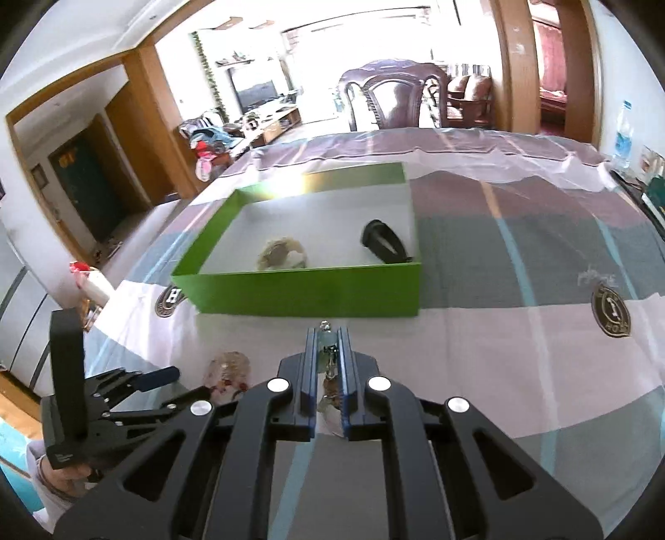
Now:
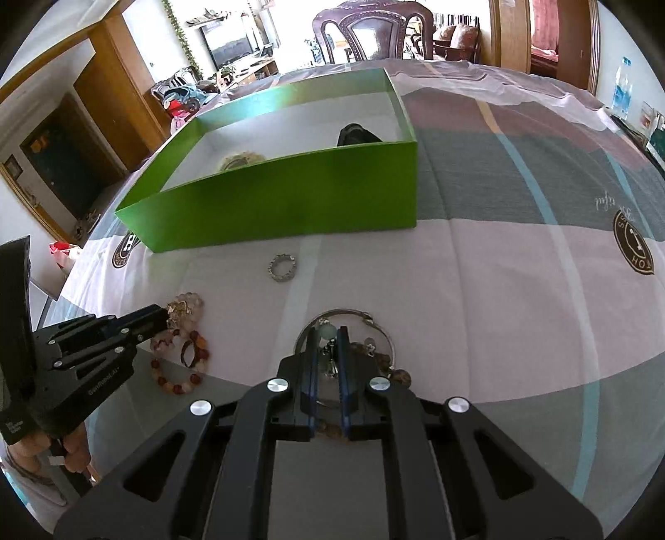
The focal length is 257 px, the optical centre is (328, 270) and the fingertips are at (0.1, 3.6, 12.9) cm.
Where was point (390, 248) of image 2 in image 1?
[398, 332]
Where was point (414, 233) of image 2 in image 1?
[416, 321]
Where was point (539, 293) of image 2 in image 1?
[511, 366]
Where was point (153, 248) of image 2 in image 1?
[201, 309]
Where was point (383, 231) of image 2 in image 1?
[393, 318]
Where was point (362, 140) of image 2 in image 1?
[381, 235]
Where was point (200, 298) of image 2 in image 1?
[245, 357]
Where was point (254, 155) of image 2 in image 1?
[292, 242]
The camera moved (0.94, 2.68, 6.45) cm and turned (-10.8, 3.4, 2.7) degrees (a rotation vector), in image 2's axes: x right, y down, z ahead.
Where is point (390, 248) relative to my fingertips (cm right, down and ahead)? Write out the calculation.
Same point in image 1: (398, 332)
Lens distortion: too large to triangulate
Estimated depth ≈ 17.9 cm
Right of the camera = (x − centre x) × depth ÷ focal length = (390 − 328) × 17.9 ÷ 257 = 4.3 cm
Down from the camera = (y − centre y) × depth ÷ focal length = (248 − 270) × 17.9 ÷ 257 = -1.5 cm
From the fingertips = (right, down, depth) − fingertips = (4.3, -1.5, 17.9) − (0.1, 3.6, 12.9) = (4.2, -5.1, 5.0) cm
Would the fingertips close on that exact spot? no
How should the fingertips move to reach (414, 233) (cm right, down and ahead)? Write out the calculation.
Same point in image 1: (416, 321)
Lens distortion: too large to triangulate
Estimated depth ≈ 18.2 cm
Right of the camera ≈ 6.3 cm
Down from the camera ≈ -2.8 cm
From the fingertips = (right, down, depth) − fingertips = (6.3, -2.8, 18.2) − (0.1, 3.6, 12.9) = (6.2, -6.4, 5.3) cm
Would the fingertips close on that exact spot? no
